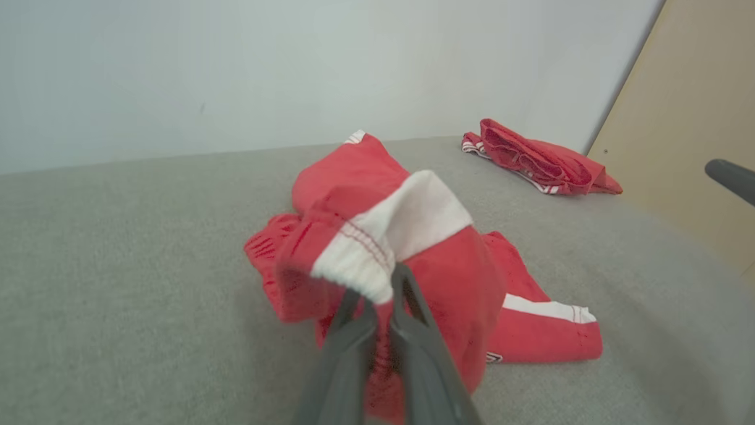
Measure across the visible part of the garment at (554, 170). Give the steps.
True size: about 21.3 cm
Endpoints: (466, 133), (608, 193)
Size in the image = sqrt((608 - 466)^2 + (193 - 133)^2) = 154 px
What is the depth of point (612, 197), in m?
0.480
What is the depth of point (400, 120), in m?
0.704
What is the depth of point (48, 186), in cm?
26.6
